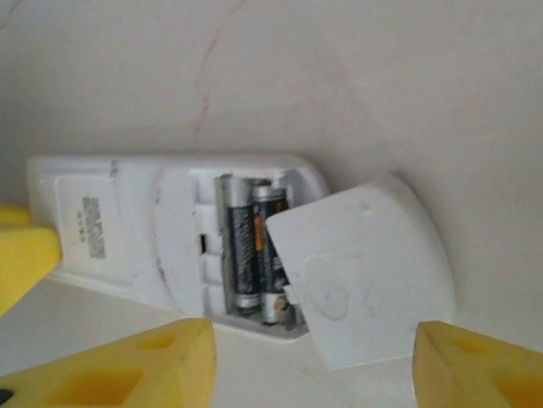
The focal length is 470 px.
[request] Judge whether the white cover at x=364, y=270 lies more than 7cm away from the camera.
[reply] Yes
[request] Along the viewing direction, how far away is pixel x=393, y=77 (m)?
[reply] Approximately 0.124m
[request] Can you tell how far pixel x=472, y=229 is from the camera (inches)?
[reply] Approximately 4.8in
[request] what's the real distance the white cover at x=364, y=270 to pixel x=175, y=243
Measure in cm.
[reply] Approximately 6.4cm
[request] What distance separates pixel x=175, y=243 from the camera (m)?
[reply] Approximately 0.158m
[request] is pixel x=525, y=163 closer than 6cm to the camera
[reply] No
